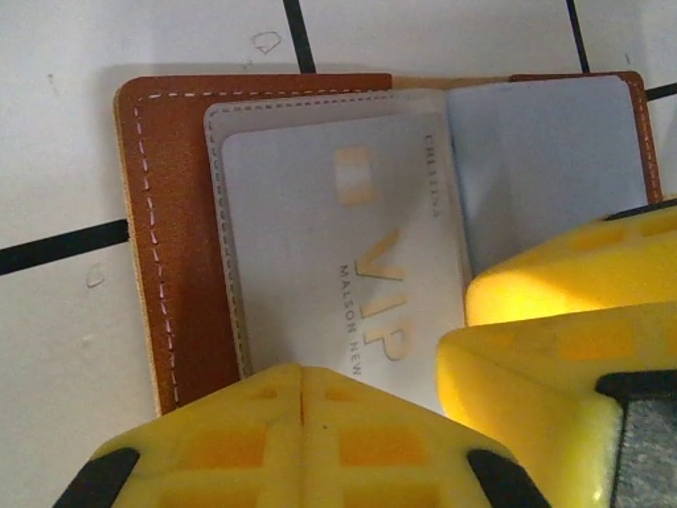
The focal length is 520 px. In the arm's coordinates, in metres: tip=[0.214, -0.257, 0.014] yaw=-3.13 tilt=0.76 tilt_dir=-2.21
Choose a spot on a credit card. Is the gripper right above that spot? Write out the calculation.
Credit card: pixel (343, 254)
Spot straight below the gripper: (272, 385)
Offset right in the image ~ 0.010 m
Offset up in the image ~ 0.025 m
Image right, in the arm's axes = (cos(yaw), sin(yaw)) = (cos(-3.13), sin(-3.13)) = (-1.000, -0.012)
Image up, in the arm's axes = (-sin(yaw), cos(yaw)) = (0.012, -1.000)
Move = offset right * image right + offset up * image up = 0.010 * (-1.000, -0.012) + 0.025 * (0.012, -1.000) = (-0.010, -0.025) m
Goal = tip + move = (0.214, -0.257) + (-0.010, -0.025) = (0.204, -0.282) m
Length of the move = sqrt((-0.010)**2 + (-0.025)**2) = 0.027 m
Lined up (within 0.02 m)? 0.027 >= 0.02, so no
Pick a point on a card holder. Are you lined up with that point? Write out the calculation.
Card holder: pixel (177, 254)
Spot straight below the gripper: (272, 385)
Offset right in the image ~ -0.021 m
Offset up in the image ~ 0.024 m
Image right, in the arm's axes = (cos(yaw), sin(yaw)) = (cos(-3.13), sin(-3.13)) = (-1.000, -0.012)
Image up, in the arm's axes = (-sin(yaw), cos(yaw)) = (0.012, -1.000)
Move = offset right * image right + offset up * image up = -0.021 * (-1.000, -0.012) + 0.024 * (0.012, -1.000) = (0.021, -0.024) m
Goal = tip + move = (0.214, -0.257) + (0.021, -0.024) = (0.235, -0.281) m
Length of the move = sqrt(0.021**2 + (-0.024)**2) = 0.032 m
Lined up (within 0.02 m)? 0.032 >= 0.02, so no
